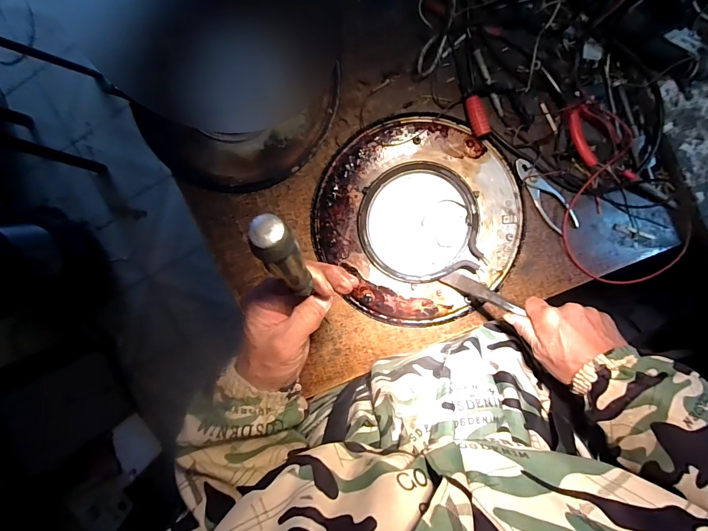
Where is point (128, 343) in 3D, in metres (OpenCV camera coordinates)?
(-0.829, 0.286, 1.344)

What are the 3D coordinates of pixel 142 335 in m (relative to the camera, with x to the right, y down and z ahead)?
(-0.796, 0.262, 1.371)

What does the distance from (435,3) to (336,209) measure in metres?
0.31

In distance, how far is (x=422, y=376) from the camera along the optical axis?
42.5cm

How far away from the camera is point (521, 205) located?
52.7cm

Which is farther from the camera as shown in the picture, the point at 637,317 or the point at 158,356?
the point at 158,356

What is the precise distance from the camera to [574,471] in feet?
0.80

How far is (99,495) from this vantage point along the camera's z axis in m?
1.23

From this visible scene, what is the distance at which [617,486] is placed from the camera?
0.23m

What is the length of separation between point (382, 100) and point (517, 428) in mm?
449

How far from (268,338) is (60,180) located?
136.2 centimetres

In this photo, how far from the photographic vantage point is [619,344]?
0.39m

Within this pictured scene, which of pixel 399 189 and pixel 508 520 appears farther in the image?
pixel 399 189

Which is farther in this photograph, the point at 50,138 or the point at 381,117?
the point at 50,138

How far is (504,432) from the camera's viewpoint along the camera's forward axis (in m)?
0.36

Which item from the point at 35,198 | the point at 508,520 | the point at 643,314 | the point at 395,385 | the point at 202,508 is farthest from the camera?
the point at 35,198

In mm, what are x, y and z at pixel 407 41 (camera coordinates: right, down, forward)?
(75, -312, 509)

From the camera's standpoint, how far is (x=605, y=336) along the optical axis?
0.39 metres

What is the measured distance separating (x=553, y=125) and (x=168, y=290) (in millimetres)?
1395

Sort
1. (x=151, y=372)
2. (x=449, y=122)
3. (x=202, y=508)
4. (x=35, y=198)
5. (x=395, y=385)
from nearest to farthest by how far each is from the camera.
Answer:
(x=202, y=508), (x=395, y=385), (x=449, y=122), (x=35, y=198), (x=151, y=372)

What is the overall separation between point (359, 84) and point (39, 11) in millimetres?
1422

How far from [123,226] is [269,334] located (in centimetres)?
131.5

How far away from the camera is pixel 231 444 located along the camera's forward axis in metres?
0.32
